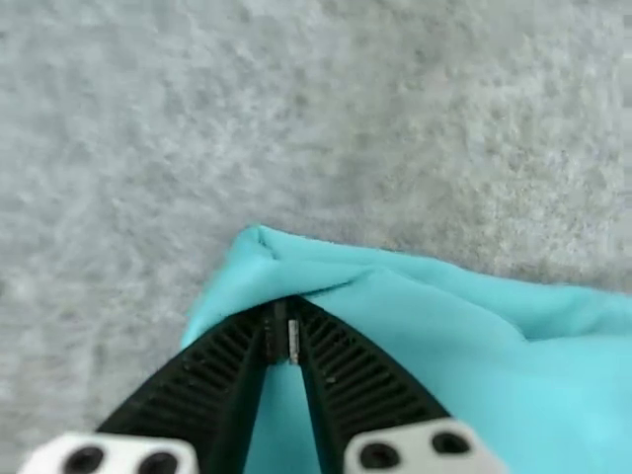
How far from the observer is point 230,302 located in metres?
0.113

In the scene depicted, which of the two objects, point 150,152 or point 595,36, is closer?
point 150,152

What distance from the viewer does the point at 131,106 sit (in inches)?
4.28

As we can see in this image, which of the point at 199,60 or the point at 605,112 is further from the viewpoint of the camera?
the point at 605,112

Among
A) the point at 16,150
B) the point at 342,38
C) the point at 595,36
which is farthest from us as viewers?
the point at 595,36

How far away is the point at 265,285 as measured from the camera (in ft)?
0.377

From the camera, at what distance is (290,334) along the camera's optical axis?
0.117 meters

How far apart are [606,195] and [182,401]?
0.480 feet

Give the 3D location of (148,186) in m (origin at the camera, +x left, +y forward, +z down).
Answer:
(0.038, 0.111, -0.011)

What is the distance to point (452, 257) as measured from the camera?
13.6 cm

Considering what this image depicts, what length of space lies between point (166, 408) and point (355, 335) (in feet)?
0.148

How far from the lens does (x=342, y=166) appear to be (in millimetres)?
125

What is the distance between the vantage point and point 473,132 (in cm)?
13.6

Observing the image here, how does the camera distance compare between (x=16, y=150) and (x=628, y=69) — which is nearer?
(x=16, y=150)

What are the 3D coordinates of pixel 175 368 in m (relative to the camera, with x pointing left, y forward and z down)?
(0.027, 0.096, 0.029)

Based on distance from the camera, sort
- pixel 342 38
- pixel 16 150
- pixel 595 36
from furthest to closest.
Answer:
pixel 595 36, pixel 342 38, pixel 16 150

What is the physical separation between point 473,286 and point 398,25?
7.9cm

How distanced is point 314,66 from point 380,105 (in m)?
0.022

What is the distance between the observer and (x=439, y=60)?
13.2 cm

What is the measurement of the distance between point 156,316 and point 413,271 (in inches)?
2.80

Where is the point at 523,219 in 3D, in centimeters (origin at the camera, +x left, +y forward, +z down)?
(-6.9, 14.2, -0.4)

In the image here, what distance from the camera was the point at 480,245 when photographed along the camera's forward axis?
13.9cm

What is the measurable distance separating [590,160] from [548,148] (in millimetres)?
17
